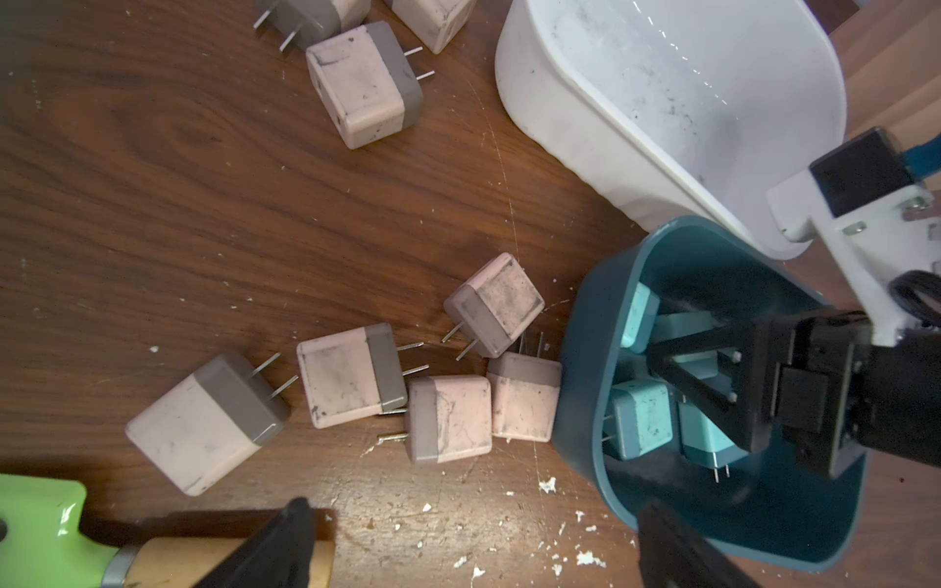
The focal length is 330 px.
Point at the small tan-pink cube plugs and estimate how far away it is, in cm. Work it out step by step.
Position in the image: (352, 374)
Edge pixels: (354, 329), (375, 414)
Apparent span = sqrt((375 - 354)**2 + (414 - 329)**2) = 88 px
True span ~ 4.0 cm
Depth = focal length * true span / apparent span = 330 * 4.0 / 88 = 15.0 cm
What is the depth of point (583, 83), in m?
0.159
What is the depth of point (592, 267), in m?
0.220
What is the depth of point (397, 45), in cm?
16.6
